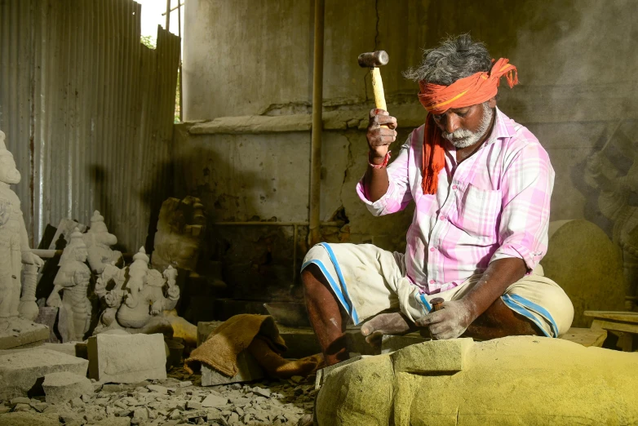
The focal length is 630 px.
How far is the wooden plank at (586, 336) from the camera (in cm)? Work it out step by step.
Edges: (561, 336), (606, 338)
True size: about 24.6 cm
Size in the image = sqrt((606 - 561)^2 + (338 - 336)^2) = 45 px
Distance from the camera = focal length * true size / size in the image = 630 * 24.6 / 45 = 344.4 cm
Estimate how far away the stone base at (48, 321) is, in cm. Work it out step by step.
Edges: (48, 306), (49, 342)
True size: about 29.2 cm
Size in the image = sqrt((49 - 48)^2 + (342 - 306)^2) = 36 px
Distance from the camera = focal length * true size / size in the image = 630 * 29.2 / 36 = 511.0 cm
